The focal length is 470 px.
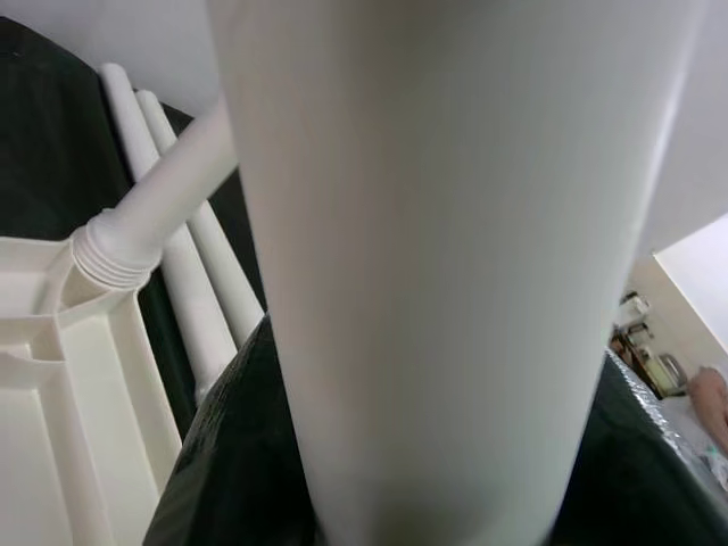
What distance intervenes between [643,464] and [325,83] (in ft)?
0.19

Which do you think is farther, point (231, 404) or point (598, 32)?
point (231, 404)

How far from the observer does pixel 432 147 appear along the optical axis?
4.4 centimetres

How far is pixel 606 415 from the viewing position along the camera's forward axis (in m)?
0.06

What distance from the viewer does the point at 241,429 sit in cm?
5.9

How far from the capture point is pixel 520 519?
0.06 metres

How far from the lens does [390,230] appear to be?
0.157 feet

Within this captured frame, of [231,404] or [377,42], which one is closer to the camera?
[377,42]

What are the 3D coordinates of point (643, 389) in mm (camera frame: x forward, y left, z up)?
(64, -38, -16)

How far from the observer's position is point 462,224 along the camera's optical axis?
4.7 centimetres

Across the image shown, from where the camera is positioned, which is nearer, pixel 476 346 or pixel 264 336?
pixel 476 346

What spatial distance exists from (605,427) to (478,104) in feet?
0.15

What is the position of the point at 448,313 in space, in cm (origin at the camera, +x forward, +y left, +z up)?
(5.1, -0.8, -0.5)

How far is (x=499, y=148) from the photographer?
44 millimetres

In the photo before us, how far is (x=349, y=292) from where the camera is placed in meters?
0.05

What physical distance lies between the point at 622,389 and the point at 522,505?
0.071ft

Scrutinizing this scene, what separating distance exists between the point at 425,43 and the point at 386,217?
0.64 inches

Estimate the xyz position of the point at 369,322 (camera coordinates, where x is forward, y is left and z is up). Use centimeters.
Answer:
(5.3, 0.0, -0.6)

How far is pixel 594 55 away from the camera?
0.135 ft
